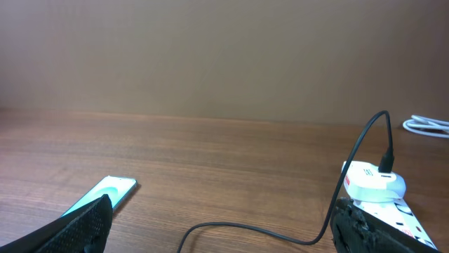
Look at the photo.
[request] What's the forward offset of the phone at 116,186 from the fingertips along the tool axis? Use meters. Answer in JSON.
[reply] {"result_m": 0.237}
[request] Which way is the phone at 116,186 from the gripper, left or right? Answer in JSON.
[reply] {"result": "left"}
